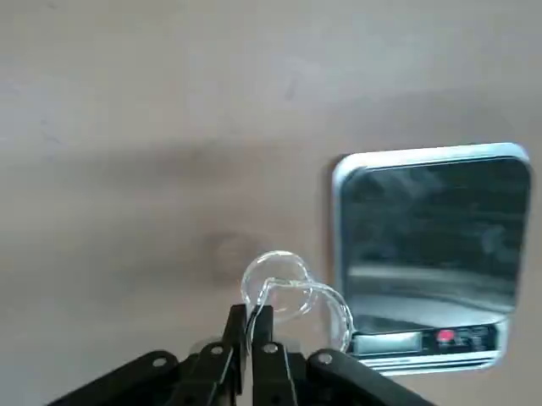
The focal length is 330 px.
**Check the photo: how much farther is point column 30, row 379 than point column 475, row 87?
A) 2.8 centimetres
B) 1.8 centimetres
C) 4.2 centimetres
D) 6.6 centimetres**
D) 6.6 centimetres

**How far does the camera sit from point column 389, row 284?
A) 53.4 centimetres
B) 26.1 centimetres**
B) 26.1 centimetres

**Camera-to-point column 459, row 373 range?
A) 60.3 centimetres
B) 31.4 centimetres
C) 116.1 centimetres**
B) 31.4 centimetres

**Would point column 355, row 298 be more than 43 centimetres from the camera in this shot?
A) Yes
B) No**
B) No

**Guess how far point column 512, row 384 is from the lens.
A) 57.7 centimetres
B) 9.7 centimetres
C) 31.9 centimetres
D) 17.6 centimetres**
C) 31.9 centimetres

